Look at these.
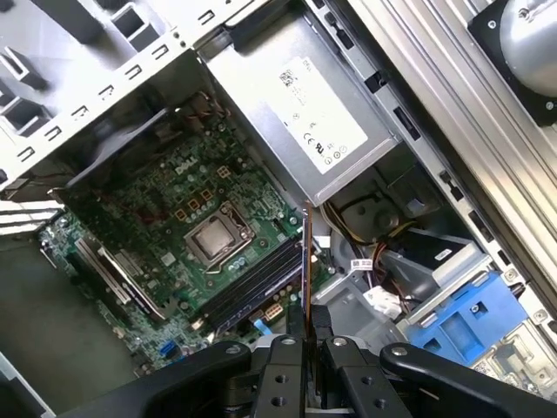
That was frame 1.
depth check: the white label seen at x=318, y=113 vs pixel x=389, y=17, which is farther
Pixel x=389, y=17

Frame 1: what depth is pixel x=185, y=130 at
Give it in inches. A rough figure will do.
Around 12 in

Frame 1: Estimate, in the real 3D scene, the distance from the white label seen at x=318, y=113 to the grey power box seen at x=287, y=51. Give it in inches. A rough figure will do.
Around 2 in

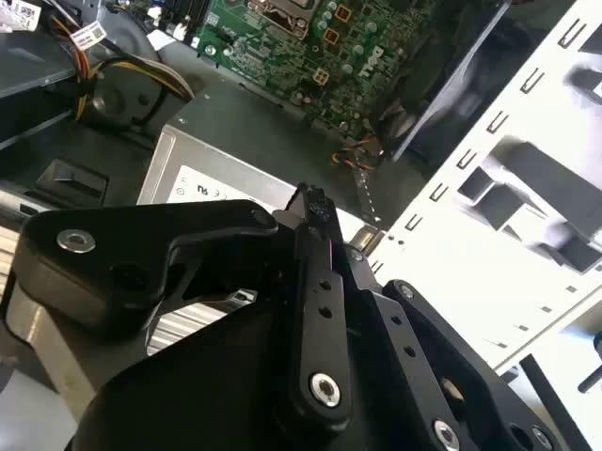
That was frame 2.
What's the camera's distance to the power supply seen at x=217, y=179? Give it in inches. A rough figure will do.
Around 9 in

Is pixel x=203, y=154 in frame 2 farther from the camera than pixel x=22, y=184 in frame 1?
No

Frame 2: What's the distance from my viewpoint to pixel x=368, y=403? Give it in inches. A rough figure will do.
Around 3 in

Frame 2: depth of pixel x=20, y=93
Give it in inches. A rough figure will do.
Around 9 in

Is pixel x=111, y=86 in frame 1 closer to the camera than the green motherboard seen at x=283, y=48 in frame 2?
Yes

